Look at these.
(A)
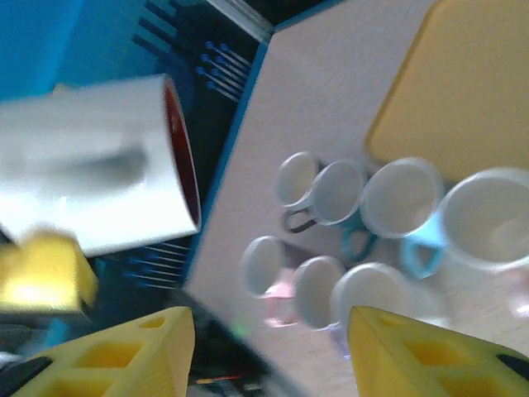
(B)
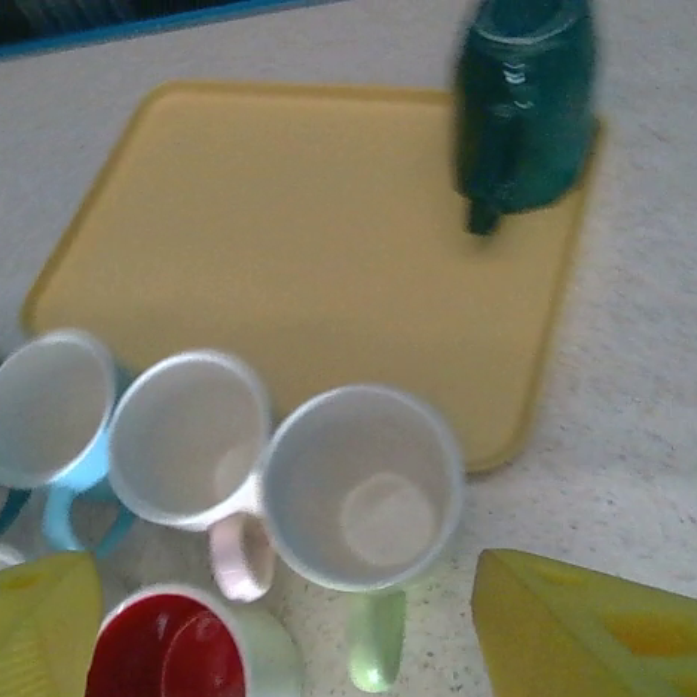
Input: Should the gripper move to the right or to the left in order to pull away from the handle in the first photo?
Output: Left
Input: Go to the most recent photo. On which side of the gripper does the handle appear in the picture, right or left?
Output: Left
